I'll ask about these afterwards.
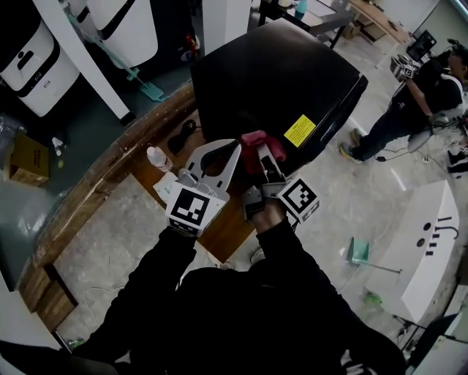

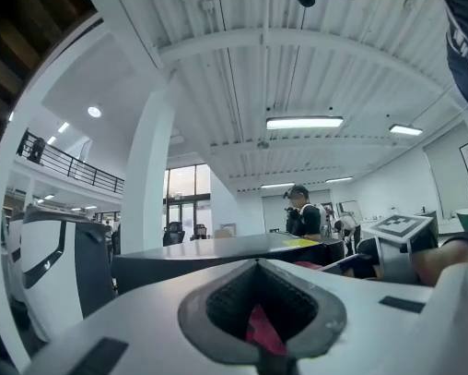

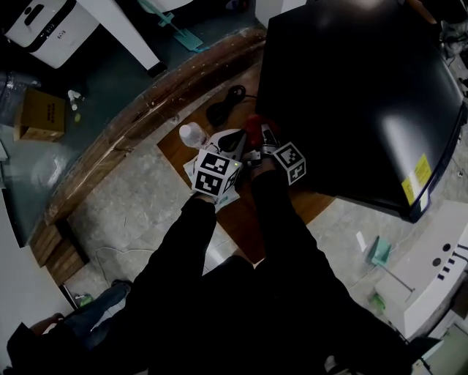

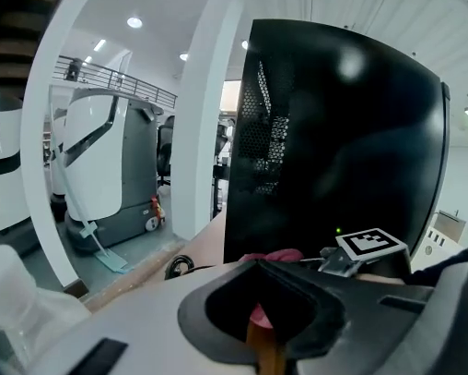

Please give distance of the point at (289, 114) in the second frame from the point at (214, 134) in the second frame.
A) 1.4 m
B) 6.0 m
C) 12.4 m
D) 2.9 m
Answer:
A
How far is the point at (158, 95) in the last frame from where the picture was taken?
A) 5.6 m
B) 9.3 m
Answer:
A
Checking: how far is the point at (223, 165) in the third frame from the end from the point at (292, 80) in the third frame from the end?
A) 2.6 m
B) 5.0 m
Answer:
A
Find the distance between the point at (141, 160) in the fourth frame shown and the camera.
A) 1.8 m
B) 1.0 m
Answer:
B
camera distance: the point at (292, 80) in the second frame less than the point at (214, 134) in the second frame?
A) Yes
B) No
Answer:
A
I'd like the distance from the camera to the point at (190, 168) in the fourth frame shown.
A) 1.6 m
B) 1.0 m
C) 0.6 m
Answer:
B
